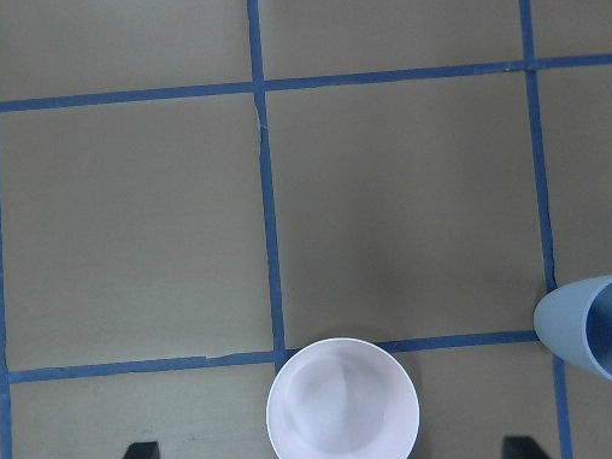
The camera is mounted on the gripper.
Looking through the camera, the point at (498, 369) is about 47.2 centimetres away.
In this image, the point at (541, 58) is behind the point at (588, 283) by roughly 8.8 centimetres.
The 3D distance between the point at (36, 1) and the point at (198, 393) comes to 35.9 centimetres.
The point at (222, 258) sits 47.2 centimetres from the camera.
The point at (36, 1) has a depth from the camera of 48.0 centimetres.
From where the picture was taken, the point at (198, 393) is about 45.9 centimetres away.
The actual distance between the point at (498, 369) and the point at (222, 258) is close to 24.9 centimetres.
